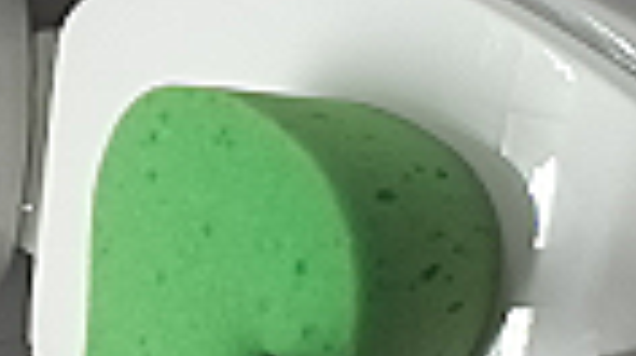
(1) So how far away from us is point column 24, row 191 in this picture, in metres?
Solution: 0.447 metres
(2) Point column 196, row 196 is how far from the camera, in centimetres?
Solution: 11.8 centimetres
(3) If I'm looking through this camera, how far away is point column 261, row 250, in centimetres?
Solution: 10.4 centimetres
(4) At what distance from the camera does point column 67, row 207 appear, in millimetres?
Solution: 335 millimetres
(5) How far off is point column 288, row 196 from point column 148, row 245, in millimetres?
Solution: 56 millimetres
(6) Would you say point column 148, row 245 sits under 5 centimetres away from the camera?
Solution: nope
